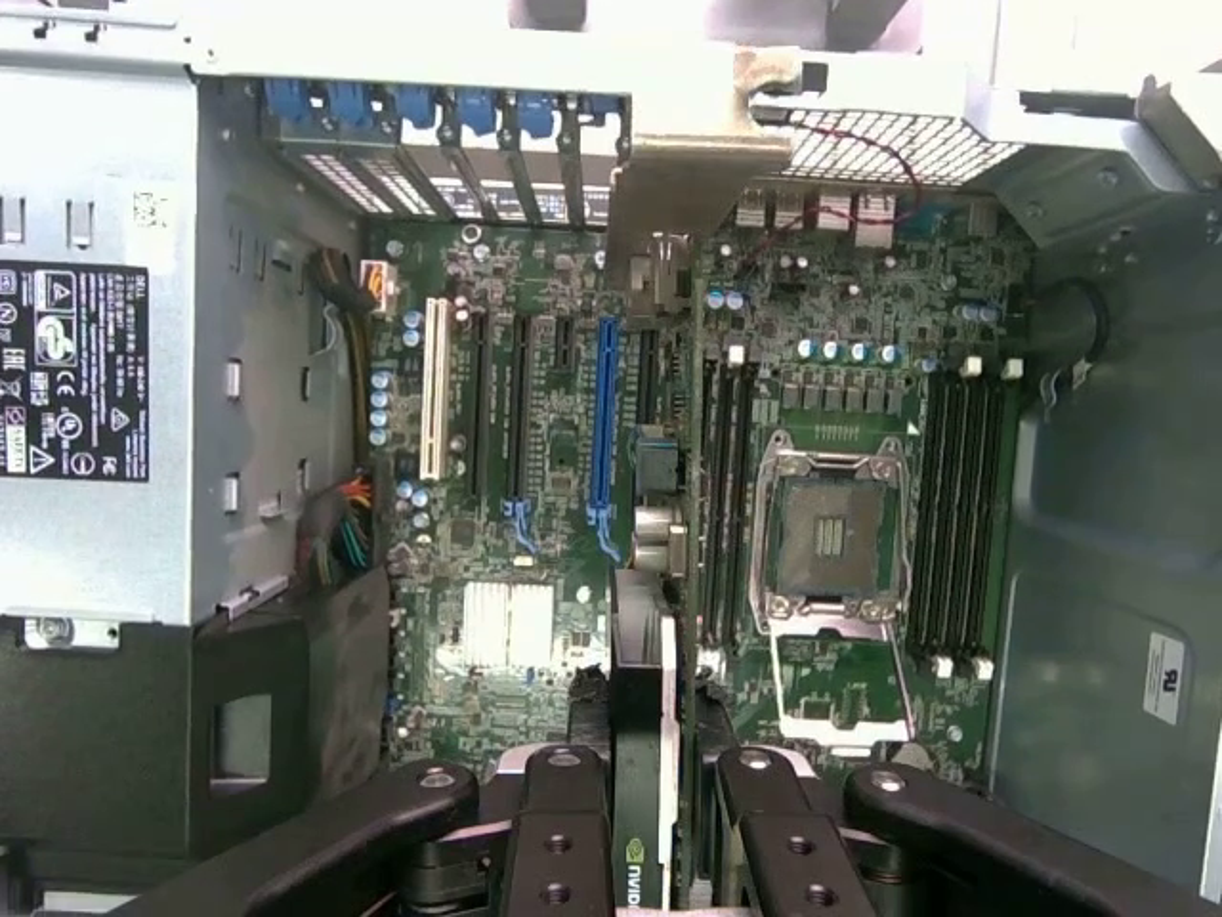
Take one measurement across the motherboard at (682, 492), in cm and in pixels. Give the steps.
Real span: about 30.1 cm
Edge pixels: (398, 492), (1005, 492)
Span in the image = 1005 - 398 = 607 px
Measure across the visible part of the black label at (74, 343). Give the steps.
Real span: about 6.4 cm
Edge pixels: (74, 264), (74, 478)
Span in the image = 478 - 264 = 214 px
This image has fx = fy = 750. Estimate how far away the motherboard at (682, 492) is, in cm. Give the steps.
Distance = focal length * real span / span in the image = 750 * 30.1 / 607 = 37.2 cm
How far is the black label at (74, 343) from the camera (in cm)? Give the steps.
Distance = focal length * real span / span in the image = 750 * 6.4 / 214 = 22.4 cm
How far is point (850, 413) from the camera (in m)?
0.371
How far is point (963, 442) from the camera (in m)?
0.371
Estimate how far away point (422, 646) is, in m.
0.378
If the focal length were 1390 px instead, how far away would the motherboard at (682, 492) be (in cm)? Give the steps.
Distance = focal length * real span / span in the image = 1390 * 30.1 / 607 = 68.9 cm
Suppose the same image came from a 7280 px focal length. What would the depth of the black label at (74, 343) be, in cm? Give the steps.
Distance = focal length * real span / span in the image = 7280 * 6.4 / 214 = 217.7 cm
